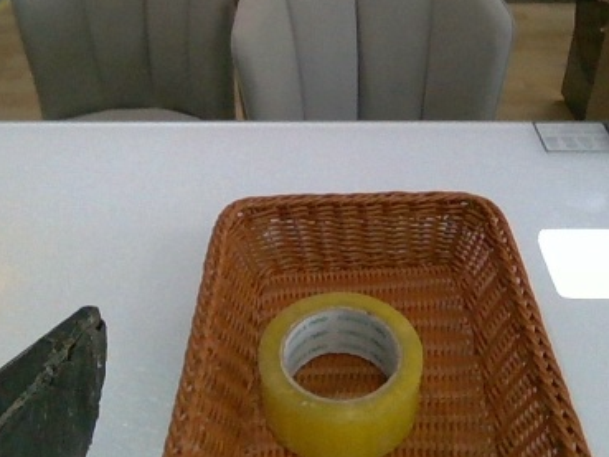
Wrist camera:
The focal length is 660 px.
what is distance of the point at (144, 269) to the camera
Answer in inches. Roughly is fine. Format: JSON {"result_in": 25}
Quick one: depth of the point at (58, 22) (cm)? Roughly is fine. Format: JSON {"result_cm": 136}
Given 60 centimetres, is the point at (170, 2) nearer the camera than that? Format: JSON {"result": false}
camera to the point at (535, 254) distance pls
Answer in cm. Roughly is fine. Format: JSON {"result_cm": 62}
